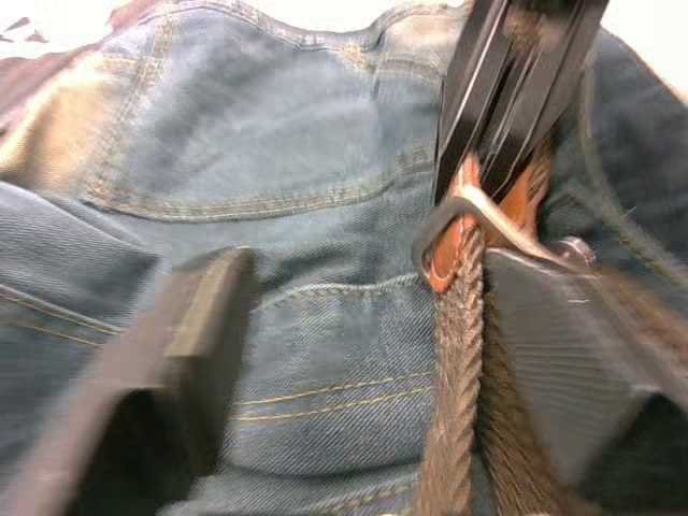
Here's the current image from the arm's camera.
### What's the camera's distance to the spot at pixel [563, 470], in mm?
Estimated at 68 millimetres.

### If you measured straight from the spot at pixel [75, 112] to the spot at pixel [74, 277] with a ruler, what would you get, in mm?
I'd say 89 millimetres.

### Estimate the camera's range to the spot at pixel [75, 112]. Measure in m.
Approximately 0.191 metres.

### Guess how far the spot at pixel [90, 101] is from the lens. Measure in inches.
Depth: 7.7 inches.

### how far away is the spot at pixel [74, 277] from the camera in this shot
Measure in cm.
The spot at pixel [74, 277] sits about 14.8 centimetres away.

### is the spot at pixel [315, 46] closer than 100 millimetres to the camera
no

